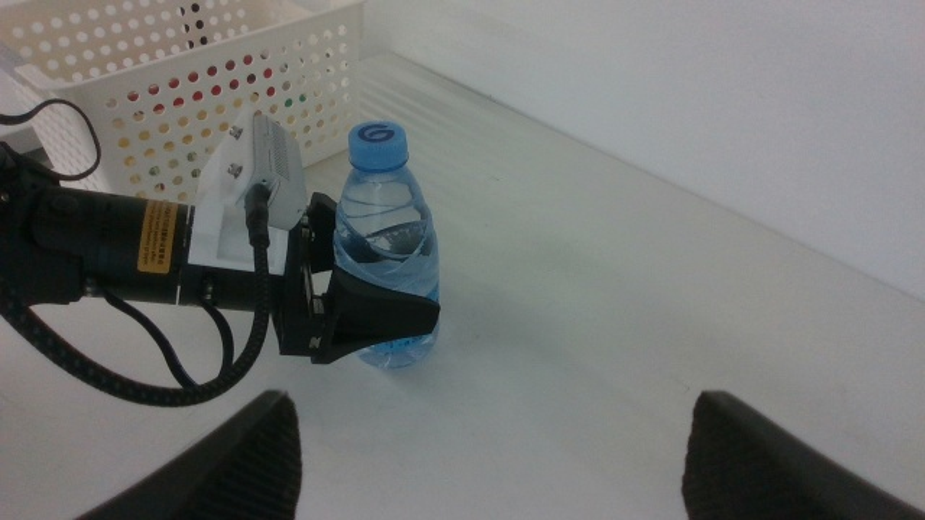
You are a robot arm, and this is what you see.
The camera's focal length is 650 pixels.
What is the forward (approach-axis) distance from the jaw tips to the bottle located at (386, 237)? 0.246 meters.
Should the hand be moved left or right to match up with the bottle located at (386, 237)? Left.
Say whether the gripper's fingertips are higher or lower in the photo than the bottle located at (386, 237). Lower.
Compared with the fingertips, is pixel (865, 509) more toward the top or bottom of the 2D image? Bottom.
